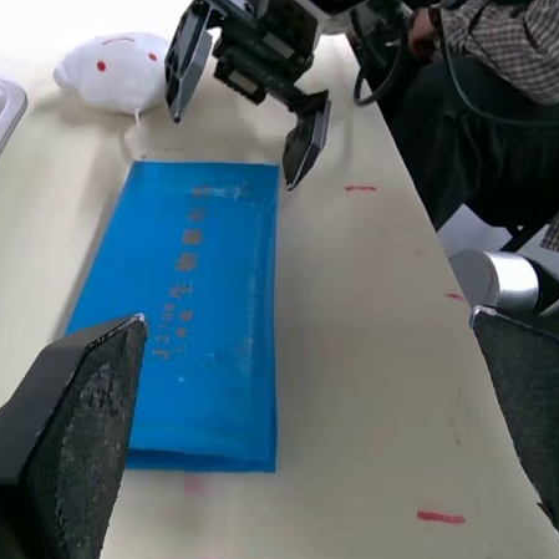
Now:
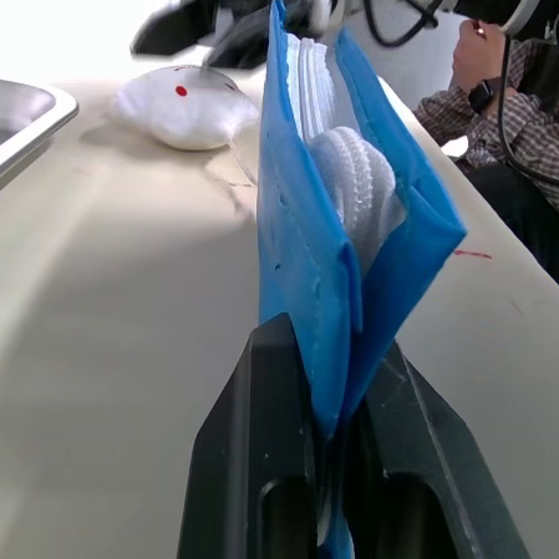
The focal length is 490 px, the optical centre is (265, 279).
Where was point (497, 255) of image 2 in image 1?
[381, 187]
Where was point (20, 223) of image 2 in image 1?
[0, 219]
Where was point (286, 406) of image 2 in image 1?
on the gripper
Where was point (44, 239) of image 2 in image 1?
[20, 231]
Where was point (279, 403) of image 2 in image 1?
on the gripper
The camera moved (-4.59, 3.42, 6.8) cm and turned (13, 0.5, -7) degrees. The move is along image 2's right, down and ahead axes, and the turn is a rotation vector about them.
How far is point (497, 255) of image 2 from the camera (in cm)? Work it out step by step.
Same point in image 1: (381, 187)
Lens distortion: small
Corrected for the turn = (381, 187) rotated by (-13, -0.5, 7) degrees = (378, 313)
Shift in x = 378 - 497 = -119 px
Pixels from centre = 378 - 265 = 113 px
Depth = (focal length * move right - pixels from centre * move ahead) / shift = (490 * (-4.59) - 113 * 6.8) / (-119) = (-2249.1 - 768.4) / (-119) = -3017.5 / (-119) = 25.4 cm
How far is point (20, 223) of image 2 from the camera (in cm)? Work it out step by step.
Same point in image 1: (0, 219)
Lens distortion: small
Corrected for the turn = (0, 219) rotated by (-13, -0.5, 7) degrees = (-1, 298)
Shift in y = 298 - 223 = 75 px
Pixels from centre = 298 - 279 = 19 px
Depth = (focal length * move down - pixels from centre * move ahead) / shift = (490 * 3.42 - 19 * 6.8) / 75 = (1675.8 - 129.2) / 75 = 1546.6 / 75 = 20.6 cm
